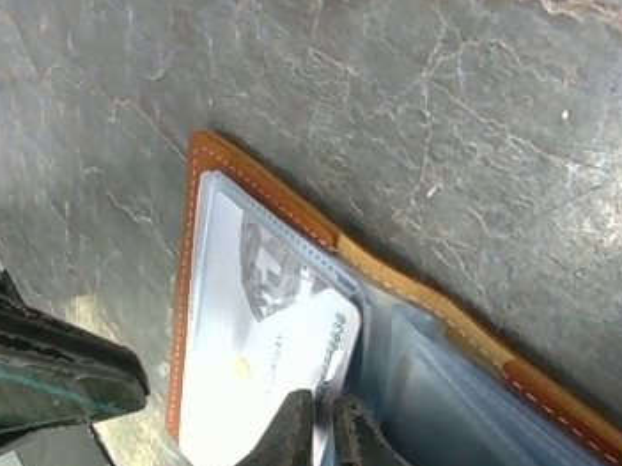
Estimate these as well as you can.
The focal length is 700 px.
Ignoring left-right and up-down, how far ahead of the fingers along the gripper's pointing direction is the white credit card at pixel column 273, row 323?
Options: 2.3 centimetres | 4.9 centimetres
2.3 centimetres
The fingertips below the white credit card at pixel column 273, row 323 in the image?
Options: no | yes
yes
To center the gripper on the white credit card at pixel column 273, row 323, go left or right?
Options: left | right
left
